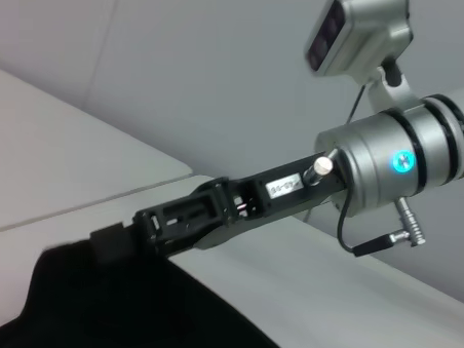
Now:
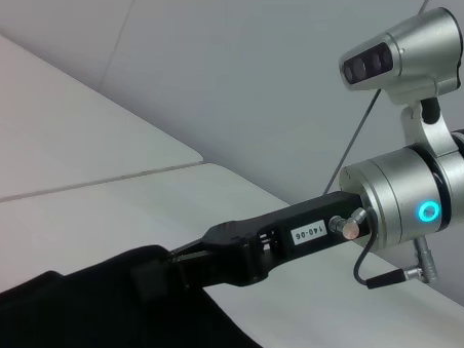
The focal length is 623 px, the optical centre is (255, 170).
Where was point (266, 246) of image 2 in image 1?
moved
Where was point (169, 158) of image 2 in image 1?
[158, 173]
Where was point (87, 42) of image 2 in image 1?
[69, 61]
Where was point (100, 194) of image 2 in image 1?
[88, 217]
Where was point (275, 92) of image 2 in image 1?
[259, 99]
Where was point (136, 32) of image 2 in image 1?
[116, 48]
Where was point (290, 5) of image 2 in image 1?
[267, 12]
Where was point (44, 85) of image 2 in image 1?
[28, 108]
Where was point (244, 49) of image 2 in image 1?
[226, 58]
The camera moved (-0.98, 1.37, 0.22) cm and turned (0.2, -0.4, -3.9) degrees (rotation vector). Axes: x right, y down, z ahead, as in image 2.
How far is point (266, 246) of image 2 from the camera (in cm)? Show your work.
Same point in image 1: it moved, so can't triangulate
Depth by eye ≈ 41.2 cm
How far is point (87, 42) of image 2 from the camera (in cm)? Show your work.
Same point in image 1: (69, 61)
Lens distortion: small
Corrected for the turn = (69, 61) rotated by (-0.2, 0.4, 3.9) degrees = (82, 51)
Disparity in y = 51 - 42 = 9 px, too small to triangulate
Depth by eye ≈ 96.1 cm
